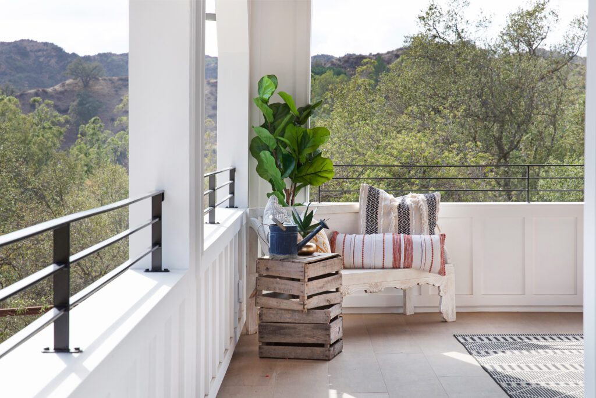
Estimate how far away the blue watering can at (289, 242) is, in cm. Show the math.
Opposite edges: (269, 228), (328, 228)
True size ≈ 33.1 cm
Size in pixels = 328 − 269 = 59 px
Focal length ≈ 570 px
Depth = focal length × true size / size in pixels = 570 × 33.1 / 59 = 319.8 cm
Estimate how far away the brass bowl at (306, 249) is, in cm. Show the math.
Opposite edges: (298, 251), (316, 250)
True size ≈ 10.4 cm
Size in pixels = √((316 − 298)² + (251 − 250)²) = 18 px
Depth = focal length × true size / size in pixels = 570 × 10.4 / 18 = 329.3 cm
